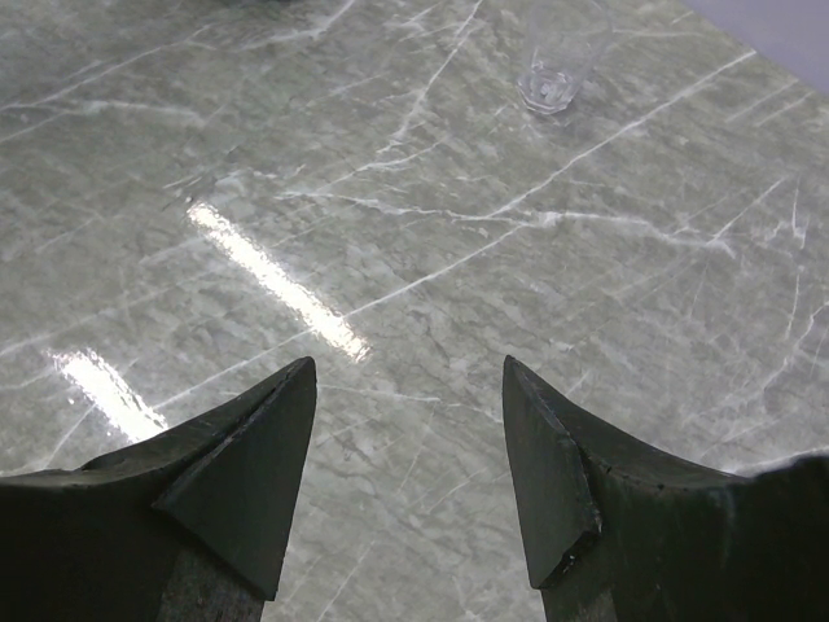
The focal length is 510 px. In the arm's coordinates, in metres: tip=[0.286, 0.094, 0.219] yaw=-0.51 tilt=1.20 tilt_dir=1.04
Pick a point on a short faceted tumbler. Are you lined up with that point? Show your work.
Short faceted tumbler: pixel (567, 31)
Going straight down, the gripper lands at: (404, 433)
Error right in the picture ≈ 0.142 m
Error up in the picture ≈ 0.358 m
Picture right, in the arm's axes = (cos(yaw), sin(yaw)) = (cos(-0.51), sin(-0.51)) = (0.873, -0.488)
Picture up, in the arm's axes = (-sin(yaw), cos(yaw)) = (0.488, 0.873)
Move = error right × picture right + error up × picture up = 0.142 × (0.873, -0.488) + 0.358 × (0.488, 0.873) = (0.299, 0.243) m
New position = tip + move = (0.286, 0.094) + (0.299, 0.243) = (0.585, 0.337) m
Length of the move = √(0.299² + 0.243²) = 0.385 m
Lined up (within 0.02 m)? 0.385 ≥ 0.02, so no
